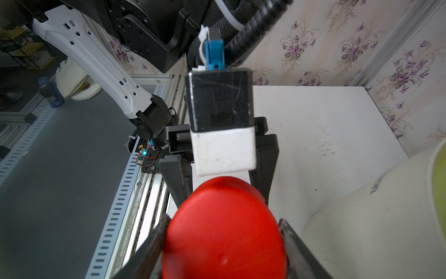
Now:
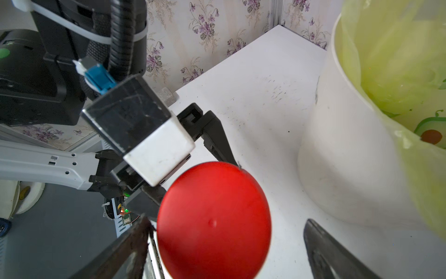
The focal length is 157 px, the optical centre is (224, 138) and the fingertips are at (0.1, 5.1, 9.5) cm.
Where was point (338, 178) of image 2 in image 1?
[348, 274]
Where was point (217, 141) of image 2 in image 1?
[264, 166]
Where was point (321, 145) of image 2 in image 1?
[350, 232]
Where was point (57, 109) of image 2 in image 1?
[161, 55]
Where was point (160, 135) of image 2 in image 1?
[233, 137]
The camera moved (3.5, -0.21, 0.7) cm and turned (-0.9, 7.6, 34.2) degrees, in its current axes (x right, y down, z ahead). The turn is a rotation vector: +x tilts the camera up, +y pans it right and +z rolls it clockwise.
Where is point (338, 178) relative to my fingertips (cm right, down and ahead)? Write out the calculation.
In image 1: (348, 274)
Lens distortion: small, but non-square pixels can throw off triangulation
Depth by eye ≈ 20.9 cm
Right of the camera ≈ 15.2 cm
Down from the camera ≈ 5.0 cm
From the fingertips = (right, down, depth) - fingertips = (15.2, 5.0, 20.9) - (0.1, 5.1, 9.5) = (15.1, -0.1, 11.4) cm
Between the fingers? no
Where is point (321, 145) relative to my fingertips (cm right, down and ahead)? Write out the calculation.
In image 1: (350, 232)
Lens distortion: small, but non-square pixels can throw off triangulation
Depth by eye ≈ 21.2 cm
Right of the camera = (x - centre x) × depth / focal length = (321 - 224) × 21.2 / 157 = 13.1 cm
Down from the camera = (y - centre y) × depth / focal length = (145 - 138) × 21.2 / 157 = 0.9 cm
From the fingertips = (right, down, depth) - fingertips = (13.1, 0.9, 21.2) - (0.1, 5.1, 9.5) = (13.0, -4.2, 11.7) cm
Between the fingers? no
